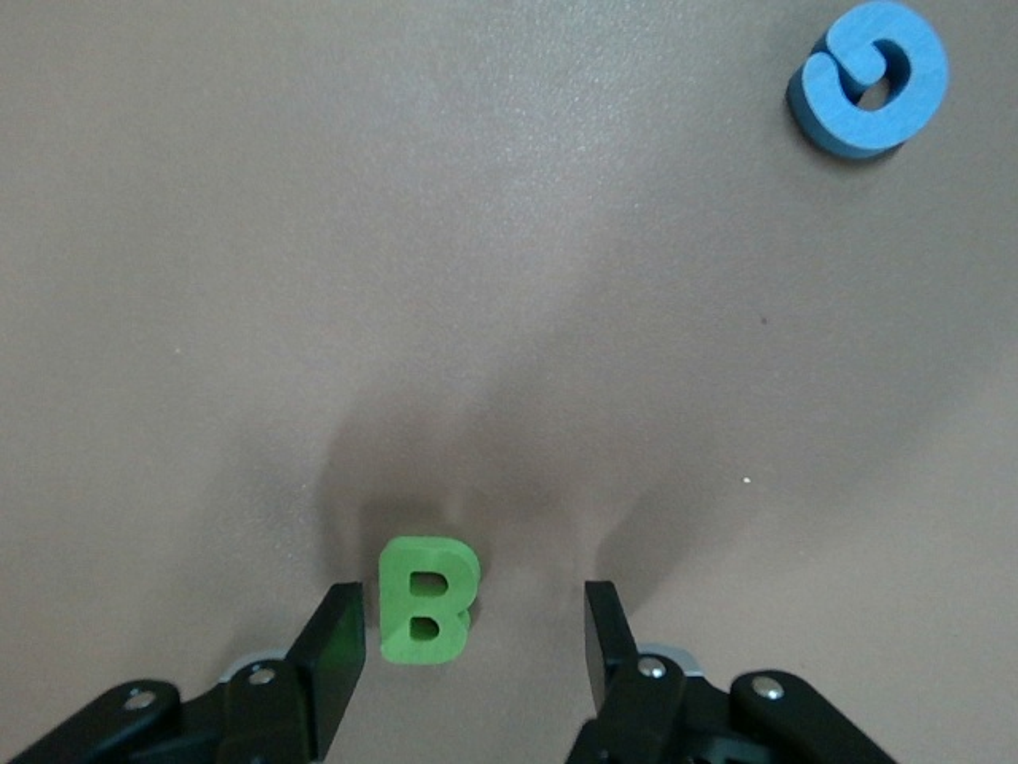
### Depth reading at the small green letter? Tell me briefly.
The depth is 15.1 cm.

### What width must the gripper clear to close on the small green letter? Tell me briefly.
The small green letter: about 2.3 cm.

